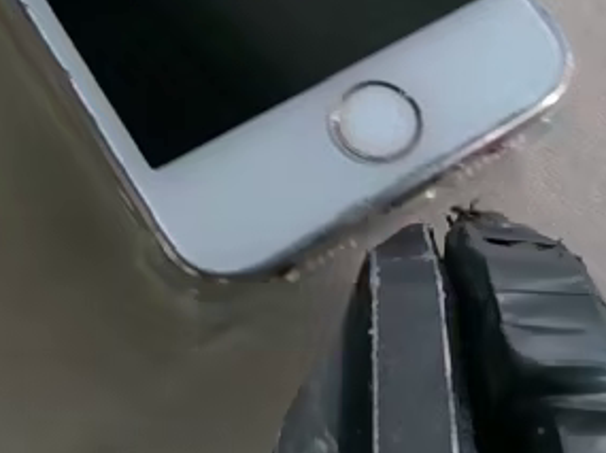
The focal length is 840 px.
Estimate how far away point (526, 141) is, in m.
0.115
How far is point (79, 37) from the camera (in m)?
0.101
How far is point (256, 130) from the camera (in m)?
0.101
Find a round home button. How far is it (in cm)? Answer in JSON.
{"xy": [375, 122], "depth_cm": 10.6}
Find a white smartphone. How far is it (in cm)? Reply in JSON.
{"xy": [285, 32], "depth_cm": 10.6}
